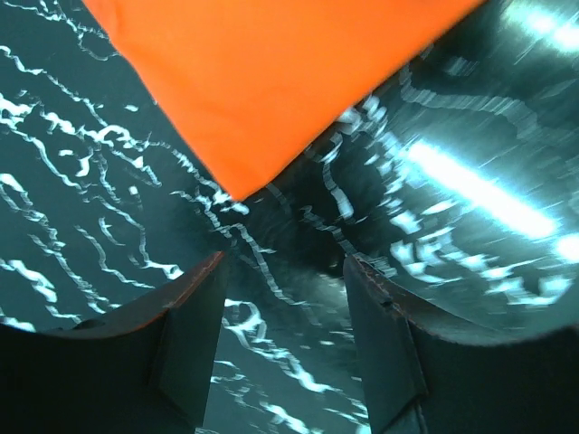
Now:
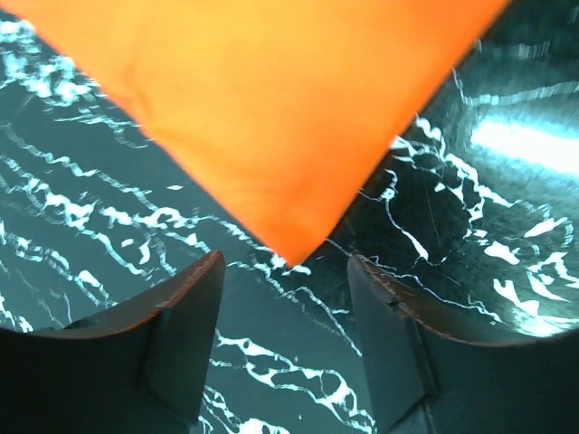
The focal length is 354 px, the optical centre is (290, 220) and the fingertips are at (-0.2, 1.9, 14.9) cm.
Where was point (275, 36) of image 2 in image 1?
out of view
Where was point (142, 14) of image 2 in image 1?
out of view
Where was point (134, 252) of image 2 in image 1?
[72, 164]
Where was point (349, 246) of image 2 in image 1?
[289, 193]
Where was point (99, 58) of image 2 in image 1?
out of view
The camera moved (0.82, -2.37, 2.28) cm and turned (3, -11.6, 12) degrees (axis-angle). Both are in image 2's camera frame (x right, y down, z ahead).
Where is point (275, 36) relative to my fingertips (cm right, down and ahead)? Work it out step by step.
In image 1: out of view, so can't triangulate
Depth: about 18.3 cm
Right of the camera = (x - centre x) * depth / focal length = (275 - 290) * 18.3 / 354 = -0.8 cm
Down from the camera = (y - centre y) * depth / focal length = (36 - 220) * 18.3 / 354 = -9.5 cm
Offset = (right, down, depth) - fingertips = (-0.8, -9.5, 18.3) - (-0.2, 1.9, 14.9) = (-0.6, -11.4, 3.4) cm
If I closed now, would that point be between the fingertips? no
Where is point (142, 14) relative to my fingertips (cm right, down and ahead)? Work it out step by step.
In image 1: out of view, so can't triangulate
Depth: about 22.0 cm
Right of the camera: about -9.4 cm
Down from the camera: about -13.0 cm
Offset = (right, down, depth) - fingertips = (-9.4, -13.0, 22.0) - (-0.2, 1.9, 14.9) = (-9.2, -14.9, 7.1) cm
If I closed now, would that point be between the fingertips? no
